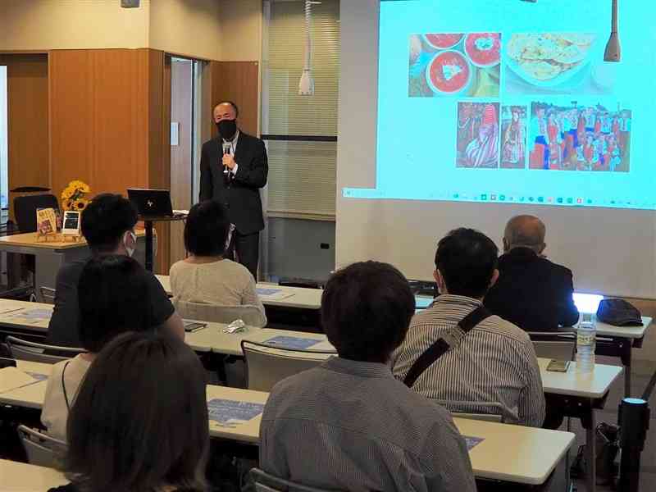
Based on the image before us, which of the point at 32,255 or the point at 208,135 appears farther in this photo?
the point at 208,135

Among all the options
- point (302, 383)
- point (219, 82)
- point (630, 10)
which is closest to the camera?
point (302, 383)

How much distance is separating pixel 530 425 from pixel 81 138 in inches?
258

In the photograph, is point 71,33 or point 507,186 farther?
point 71,33

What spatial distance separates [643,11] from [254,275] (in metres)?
3.59

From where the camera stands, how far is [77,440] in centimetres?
127

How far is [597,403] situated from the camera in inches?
126

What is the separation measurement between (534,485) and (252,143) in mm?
5329

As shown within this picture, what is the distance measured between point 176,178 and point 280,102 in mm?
1323

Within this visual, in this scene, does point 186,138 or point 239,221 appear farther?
point 186,138

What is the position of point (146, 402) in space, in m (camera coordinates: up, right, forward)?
(-0.21, -0.25, 1.24)

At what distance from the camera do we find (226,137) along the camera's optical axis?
7312mm

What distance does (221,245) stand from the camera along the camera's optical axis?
4266 mm

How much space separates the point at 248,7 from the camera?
8969 millimetres

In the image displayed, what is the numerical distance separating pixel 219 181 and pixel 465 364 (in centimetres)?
486

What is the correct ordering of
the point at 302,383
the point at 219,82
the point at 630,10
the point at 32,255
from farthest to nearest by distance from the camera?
1. the point at 219,82
2. the point at 32,255
3. the point at 630,10
4. the point at 302,383

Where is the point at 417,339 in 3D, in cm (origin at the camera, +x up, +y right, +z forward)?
(-28, 27, 278)

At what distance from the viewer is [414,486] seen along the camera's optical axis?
1.90 meters

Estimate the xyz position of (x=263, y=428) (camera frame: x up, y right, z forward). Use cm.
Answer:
(-41, -14, 206)

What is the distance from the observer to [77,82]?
27.8 feet

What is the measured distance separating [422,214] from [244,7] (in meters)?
3.07

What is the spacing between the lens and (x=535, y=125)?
6.89 m

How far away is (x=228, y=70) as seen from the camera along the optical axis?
9.10 meters
